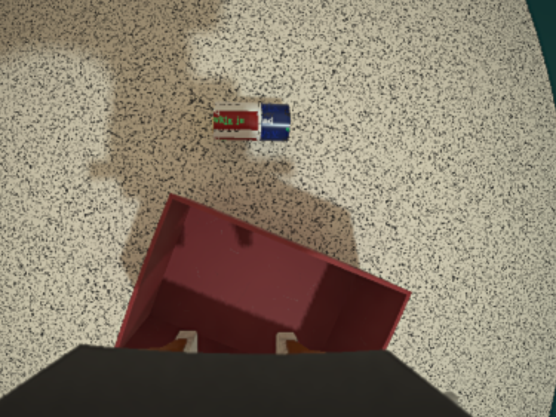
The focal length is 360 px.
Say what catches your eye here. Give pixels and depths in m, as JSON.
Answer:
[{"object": "bin", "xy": [251, 290], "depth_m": 0.251}, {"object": "battery", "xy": [251, 122], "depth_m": 0.230}]

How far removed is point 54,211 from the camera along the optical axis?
0.776 feet

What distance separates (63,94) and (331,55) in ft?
0.686

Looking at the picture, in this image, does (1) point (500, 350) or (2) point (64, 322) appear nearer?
(2) point (64, 322)

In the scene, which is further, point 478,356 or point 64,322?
point 478,356

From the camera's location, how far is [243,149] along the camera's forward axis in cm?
25.4

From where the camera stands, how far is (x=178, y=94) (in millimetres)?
249

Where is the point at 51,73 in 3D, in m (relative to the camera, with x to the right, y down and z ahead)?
(-0.177, -0.111, 0.237)

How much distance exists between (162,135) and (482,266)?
0.279m

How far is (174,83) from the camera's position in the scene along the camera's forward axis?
0.816 feet

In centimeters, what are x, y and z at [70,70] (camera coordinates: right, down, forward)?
(-15.9, -11.1, 23.9)

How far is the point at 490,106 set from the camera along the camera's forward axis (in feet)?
0.921

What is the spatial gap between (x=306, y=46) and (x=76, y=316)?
27.0 centimetres

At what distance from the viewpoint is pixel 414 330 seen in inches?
10.60

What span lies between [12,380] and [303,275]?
0.265m

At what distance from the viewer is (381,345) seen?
0.181 metres

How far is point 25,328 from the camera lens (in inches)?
9.11
